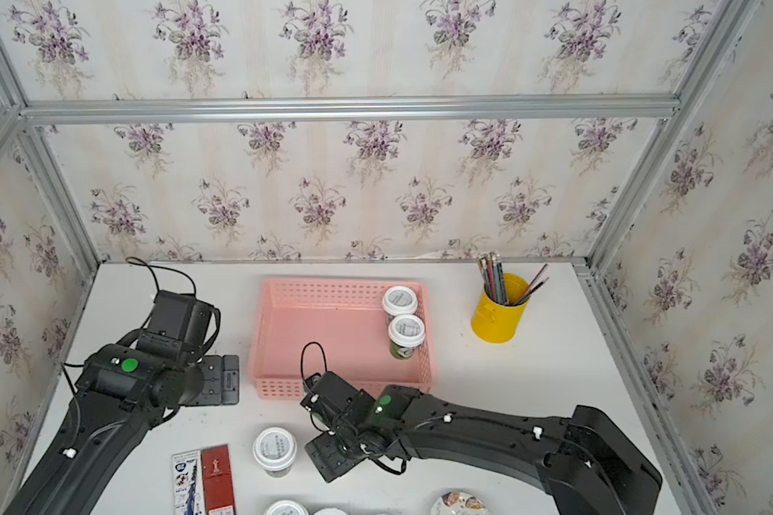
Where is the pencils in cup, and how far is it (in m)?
(494, 274), 1.010 m
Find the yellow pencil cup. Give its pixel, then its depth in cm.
(490, 321), 103.2 cm
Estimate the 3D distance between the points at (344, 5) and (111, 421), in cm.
75.3
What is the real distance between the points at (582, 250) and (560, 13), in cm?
56.3
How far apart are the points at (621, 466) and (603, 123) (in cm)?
78.1
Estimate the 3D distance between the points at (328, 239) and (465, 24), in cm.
51.6
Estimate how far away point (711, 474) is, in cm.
93.7
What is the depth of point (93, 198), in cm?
112.6
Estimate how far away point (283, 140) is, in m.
1.045
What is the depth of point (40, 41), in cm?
88.3
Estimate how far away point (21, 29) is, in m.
0.868
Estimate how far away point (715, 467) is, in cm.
92.6
